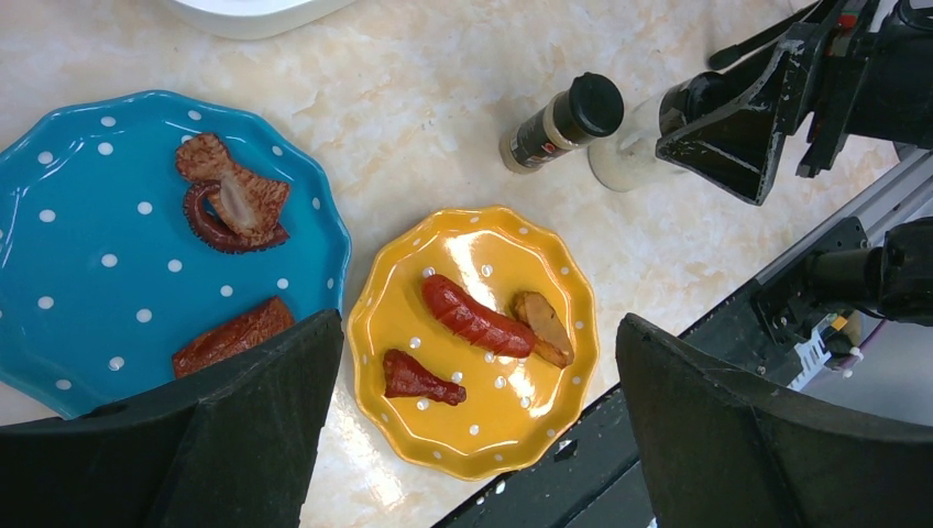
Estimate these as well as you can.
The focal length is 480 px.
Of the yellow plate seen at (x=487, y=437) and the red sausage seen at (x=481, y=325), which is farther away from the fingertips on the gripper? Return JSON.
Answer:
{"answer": "yellow plate"}
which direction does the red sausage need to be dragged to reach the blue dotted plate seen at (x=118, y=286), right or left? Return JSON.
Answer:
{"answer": "left"}
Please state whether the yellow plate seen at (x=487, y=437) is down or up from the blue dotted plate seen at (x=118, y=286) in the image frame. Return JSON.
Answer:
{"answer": "down"}
